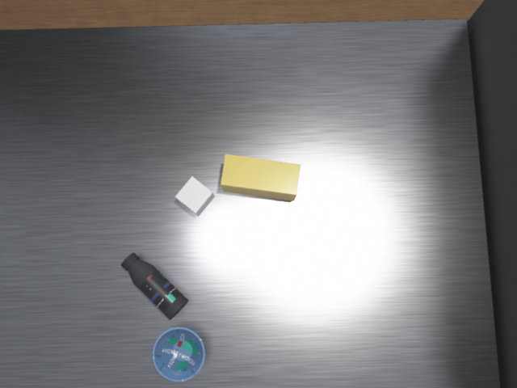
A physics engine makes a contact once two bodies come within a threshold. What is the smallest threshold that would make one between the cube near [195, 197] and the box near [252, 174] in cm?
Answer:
1.7
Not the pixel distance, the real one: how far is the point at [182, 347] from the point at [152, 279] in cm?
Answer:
12.7
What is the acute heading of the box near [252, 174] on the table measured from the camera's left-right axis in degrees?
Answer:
8
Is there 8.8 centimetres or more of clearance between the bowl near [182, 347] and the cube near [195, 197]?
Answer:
yes
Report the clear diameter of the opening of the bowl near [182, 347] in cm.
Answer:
7.8
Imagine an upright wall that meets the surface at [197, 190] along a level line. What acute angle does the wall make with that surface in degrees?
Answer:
90
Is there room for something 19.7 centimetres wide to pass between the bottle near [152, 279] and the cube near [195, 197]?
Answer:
no
